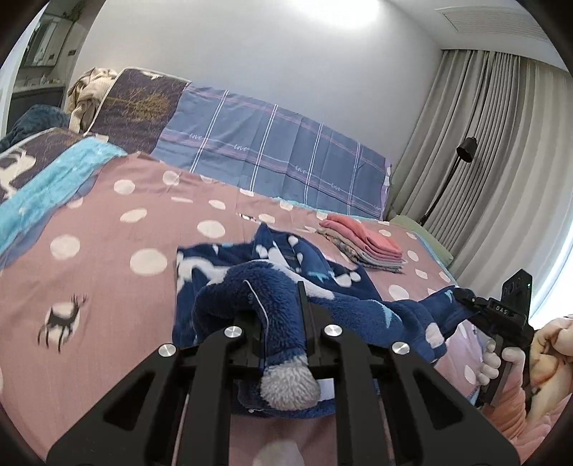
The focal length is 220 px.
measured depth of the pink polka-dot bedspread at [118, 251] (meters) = 0.322
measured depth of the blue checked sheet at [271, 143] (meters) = 1.151
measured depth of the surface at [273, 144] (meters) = 1.152
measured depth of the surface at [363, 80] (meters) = 1.231
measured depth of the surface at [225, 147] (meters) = 1.061
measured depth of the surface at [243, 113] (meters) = 1.099
